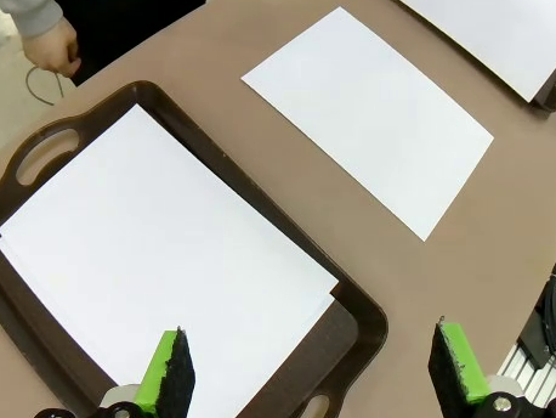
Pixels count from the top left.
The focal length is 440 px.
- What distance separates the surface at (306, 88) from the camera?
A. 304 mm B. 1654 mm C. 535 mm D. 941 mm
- C
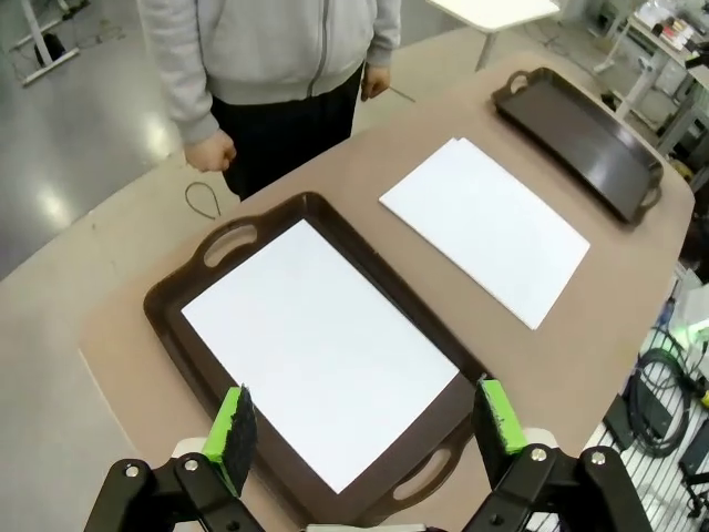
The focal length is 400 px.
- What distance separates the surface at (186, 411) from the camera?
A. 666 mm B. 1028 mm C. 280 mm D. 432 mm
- D
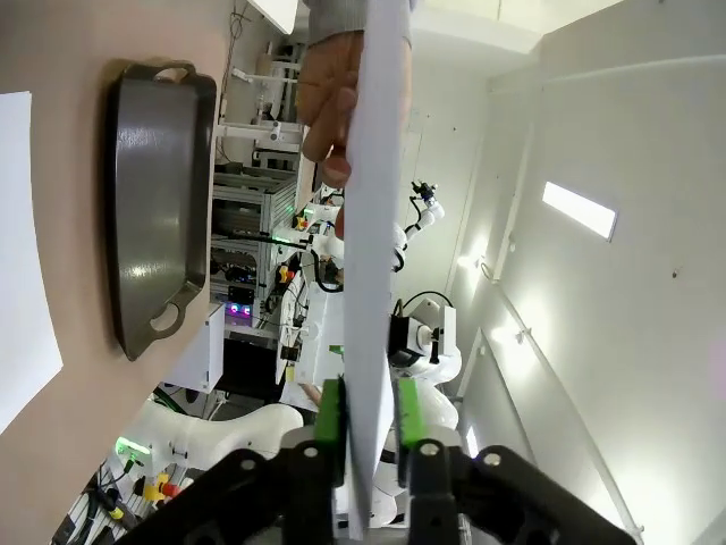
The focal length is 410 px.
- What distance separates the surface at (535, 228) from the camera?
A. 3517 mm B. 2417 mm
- A
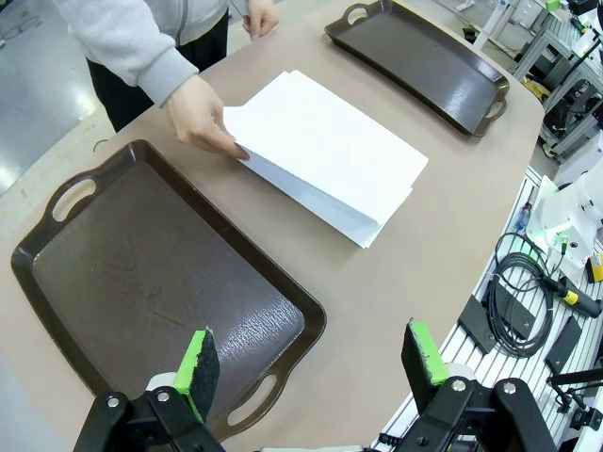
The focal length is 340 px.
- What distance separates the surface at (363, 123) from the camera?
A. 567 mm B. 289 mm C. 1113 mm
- A
